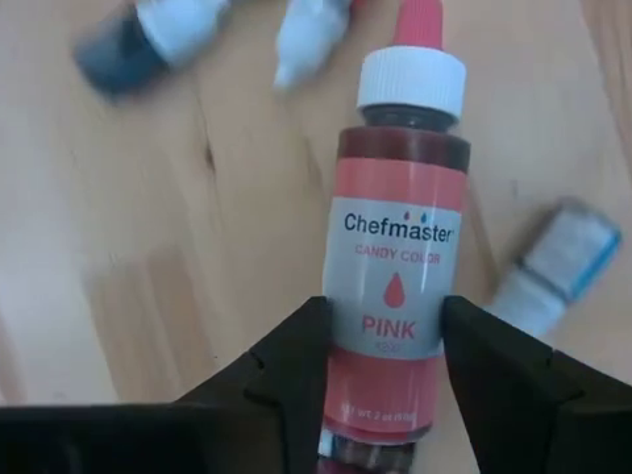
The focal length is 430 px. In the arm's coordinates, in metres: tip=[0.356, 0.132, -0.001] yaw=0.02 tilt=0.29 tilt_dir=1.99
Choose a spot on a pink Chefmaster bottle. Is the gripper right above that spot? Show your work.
Pink Chefmaster bottle: at (393, 257)
Where the gripper would land: (386, 311)
Gap right in the picture ~ 0.001 m
Gap up in the picture ~ 0.016 m
Picture right, in the arm's axes = (cos(yaw), sin(yaw)) = (cos(0.02), sin(0.02)) = (1.000, 0.020)
Picture up, in the arm's axes = (-sin(yaw), cos(yaw)) = (-0.020, 1.000)
Move = gap right * picture right + gap up * picture up = 0.001 * (1.000, 0.020) + 0.016 * (-0.020, 1.000) = (0.001, 0.016) m
New position = tip + move = (0.356, 0.132) + (0.001, 0.016) = (0.357, 0.148) m
Distance to move = sqrt(0.001**2 + 0.016**2) = 0.016 m
Lined up (within 0.02 m)? 0.016 < 0.02, so yes
